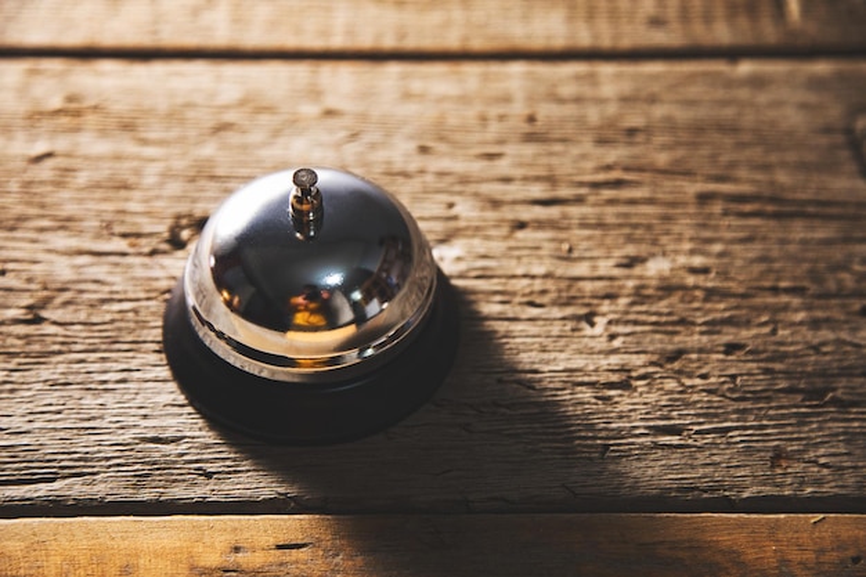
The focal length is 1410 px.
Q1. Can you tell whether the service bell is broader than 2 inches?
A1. Yes.

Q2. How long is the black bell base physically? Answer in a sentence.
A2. I'd put the black bell base at 3.0 inches.

